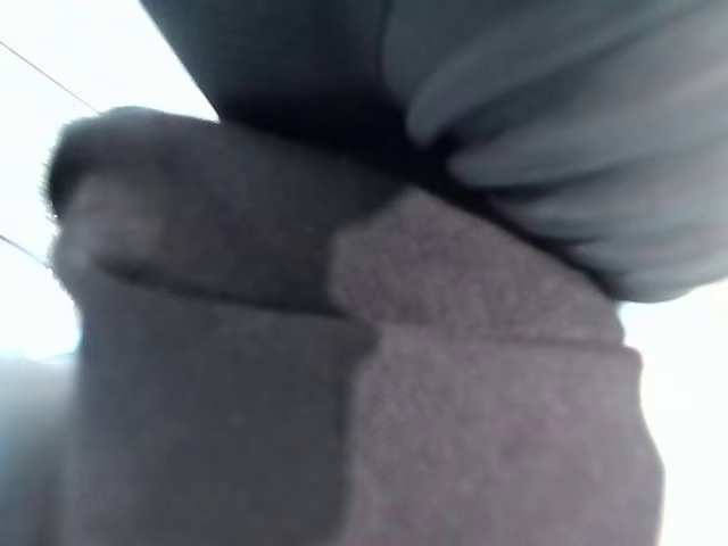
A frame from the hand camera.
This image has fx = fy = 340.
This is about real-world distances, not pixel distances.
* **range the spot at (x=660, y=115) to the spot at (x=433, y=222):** 35 mm.
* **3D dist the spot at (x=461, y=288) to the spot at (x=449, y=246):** 8 mm.
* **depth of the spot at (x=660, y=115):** 49 mm.
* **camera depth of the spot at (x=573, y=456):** 70 mm.
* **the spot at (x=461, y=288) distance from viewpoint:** 61 mm.
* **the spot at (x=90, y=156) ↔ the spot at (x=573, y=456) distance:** 106 mm.
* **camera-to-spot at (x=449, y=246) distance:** 61 mm.
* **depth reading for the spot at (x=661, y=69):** 45 mm.
